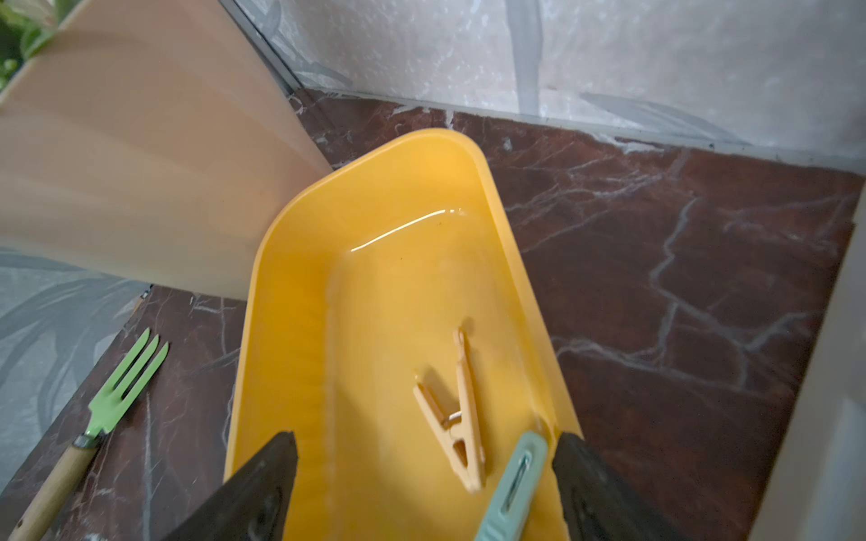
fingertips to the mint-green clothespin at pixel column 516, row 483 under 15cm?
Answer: yes
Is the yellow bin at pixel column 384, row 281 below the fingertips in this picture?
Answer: no
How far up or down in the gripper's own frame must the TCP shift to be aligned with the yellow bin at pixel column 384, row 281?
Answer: down by 2.1cm
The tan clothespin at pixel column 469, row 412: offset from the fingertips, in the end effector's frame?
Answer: right by 2.3cm, down by 4.5cm, forward by 5.0cm
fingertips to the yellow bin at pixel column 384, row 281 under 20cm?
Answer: yes
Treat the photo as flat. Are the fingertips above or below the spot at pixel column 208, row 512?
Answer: above
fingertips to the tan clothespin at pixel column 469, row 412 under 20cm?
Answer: yes
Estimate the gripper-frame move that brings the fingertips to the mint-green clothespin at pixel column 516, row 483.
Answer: right by 4.2cm, down by 5.7cm, forward by 2.3cm
